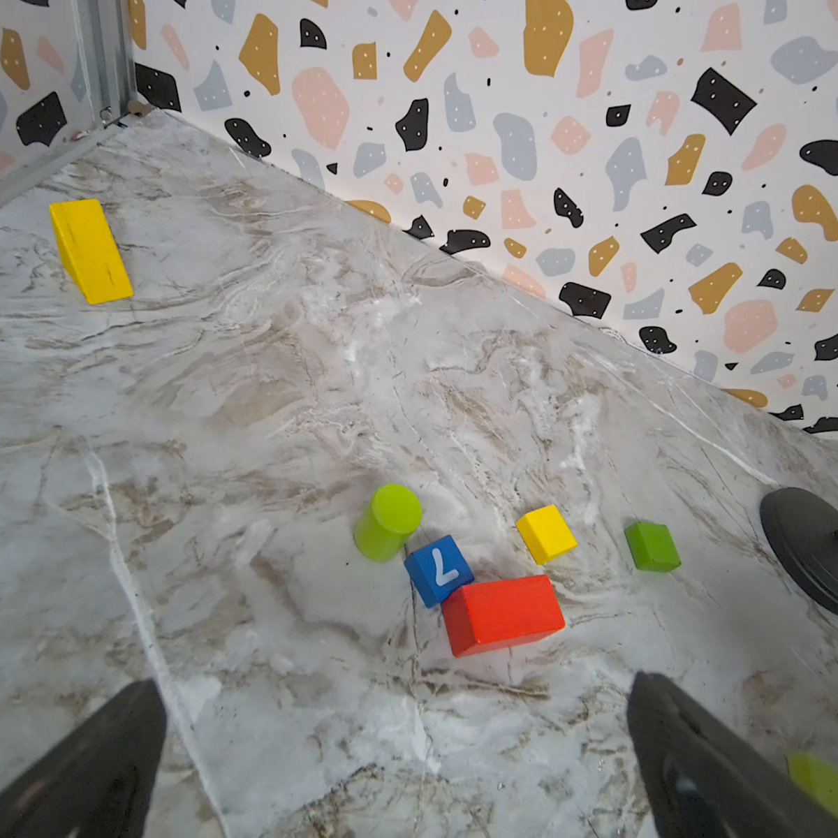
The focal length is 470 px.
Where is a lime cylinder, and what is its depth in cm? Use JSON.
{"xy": [391, 519], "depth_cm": 25.8}
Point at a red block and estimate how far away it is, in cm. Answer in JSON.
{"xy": [508, 612], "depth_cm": 26.1}
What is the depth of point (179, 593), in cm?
23.8
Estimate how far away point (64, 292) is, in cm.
31.0
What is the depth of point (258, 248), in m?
0.40
